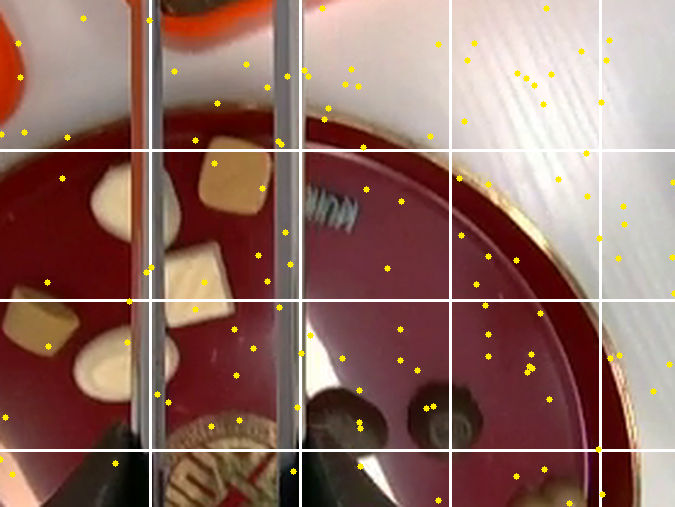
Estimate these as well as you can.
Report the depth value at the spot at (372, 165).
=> 0.356 m
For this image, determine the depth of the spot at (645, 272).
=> 0.378 m
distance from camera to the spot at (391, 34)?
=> 0.359 m
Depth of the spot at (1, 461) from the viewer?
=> 0.354 m
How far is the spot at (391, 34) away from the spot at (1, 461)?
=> 0.219 m
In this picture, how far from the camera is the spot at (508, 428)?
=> 0.374 m
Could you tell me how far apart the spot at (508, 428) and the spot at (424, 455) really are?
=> 0.034 m
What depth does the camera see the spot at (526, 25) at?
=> 0.364 m
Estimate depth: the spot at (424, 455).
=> 0.371 m
